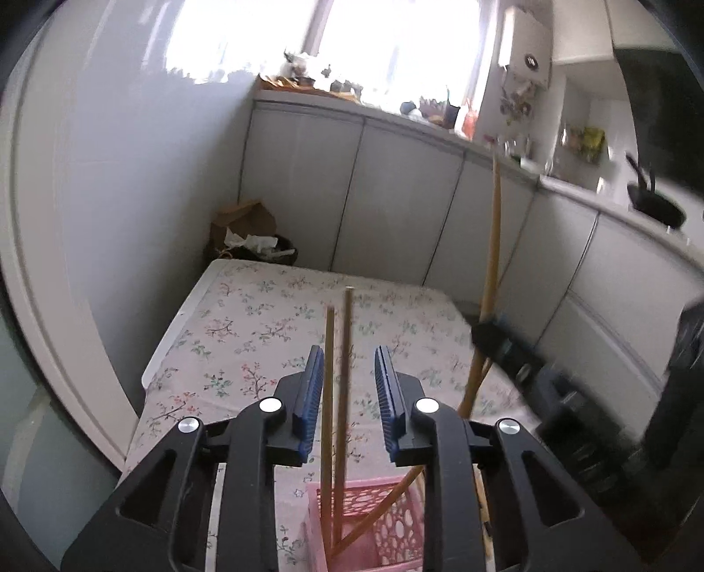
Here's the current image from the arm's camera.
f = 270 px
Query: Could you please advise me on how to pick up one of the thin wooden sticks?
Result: Grip one stick gently near its upper end and lift it straight along its length so that it doesn't snag or snap.
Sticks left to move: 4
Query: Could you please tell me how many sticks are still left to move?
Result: There are 4 sticks left to move.
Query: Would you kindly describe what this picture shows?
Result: A dark gripper is held over a holder with thin wooden sticks on a flower-patterned table, in a kitchen with pale cabinets and a bright window.
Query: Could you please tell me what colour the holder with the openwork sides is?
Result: Pink
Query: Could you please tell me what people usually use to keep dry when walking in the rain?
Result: An umbrella or raincoat
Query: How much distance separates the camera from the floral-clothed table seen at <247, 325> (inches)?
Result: 16.3
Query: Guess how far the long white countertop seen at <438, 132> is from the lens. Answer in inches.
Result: 32.6
